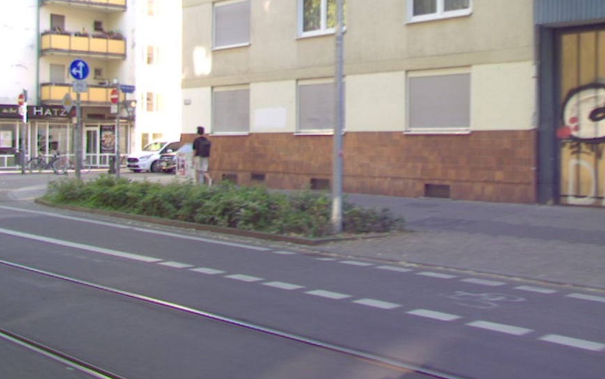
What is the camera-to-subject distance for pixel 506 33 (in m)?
15.5

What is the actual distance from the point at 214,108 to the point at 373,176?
714 cm

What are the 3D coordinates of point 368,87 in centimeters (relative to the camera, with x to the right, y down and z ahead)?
(175, -263, 1834)

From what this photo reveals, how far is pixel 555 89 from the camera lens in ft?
48.8

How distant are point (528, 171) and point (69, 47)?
30513 mm

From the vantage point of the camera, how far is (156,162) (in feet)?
118

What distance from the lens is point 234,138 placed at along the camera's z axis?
881 inches

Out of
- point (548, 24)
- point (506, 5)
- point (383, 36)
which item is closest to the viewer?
point (548, 24)

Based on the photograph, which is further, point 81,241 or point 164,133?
point 164,133

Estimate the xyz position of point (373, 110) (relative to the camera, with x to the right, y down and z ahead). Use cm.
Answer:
(188, -204, 1837)

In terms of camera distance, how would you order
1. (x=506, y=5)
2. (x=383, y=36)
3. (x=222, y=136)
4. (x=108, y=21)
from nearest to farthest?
(x=506, y=5)
(x=383, y=36)
(x=222, y=136)
(x=108, y=21)

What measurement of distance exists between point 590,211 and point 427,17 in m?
6.14

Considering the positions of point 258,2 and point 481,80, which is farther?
point 258,2

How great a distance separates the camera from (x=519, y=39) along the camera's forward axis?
1530cm

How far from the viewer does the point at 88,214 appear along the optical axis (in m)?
16.6

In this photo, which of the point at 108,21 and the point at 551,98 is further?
the point at 108,21

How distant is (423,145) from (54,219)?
8707 millimetres

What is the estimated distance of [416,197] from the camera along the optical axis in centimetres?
1753

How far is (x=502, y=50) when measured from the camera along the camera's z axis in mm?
15627

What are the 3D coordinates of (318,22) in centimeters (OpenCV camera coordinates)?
(49, -478, 2043)

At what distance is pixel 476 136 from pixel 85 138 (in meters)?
30.1

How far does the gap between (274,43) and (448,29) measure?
6.22 m

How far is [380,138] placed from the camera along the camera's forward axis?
18.2 m
